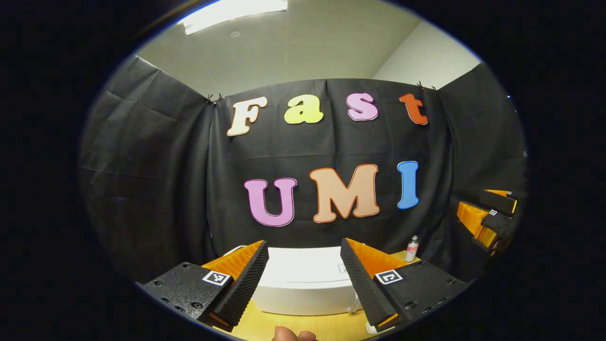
the spot at (366, 143) z distance from camera:
77.8 centimetres.
line length the spot at (366, 143) to the spot at (399, 84):
70.1 centimetres.
depth to the spot at (399, 84):
77.9 centimetres.
the spot at (228, 181) camera distance:
86.4 centimetres.
depth of the spot at (414, 174):
73.1 centimetres.
the spot at (336, 192) camera depth:
76.8 centimetres.
the spot at (345, 189) camera distance:
76.4 centimetres.
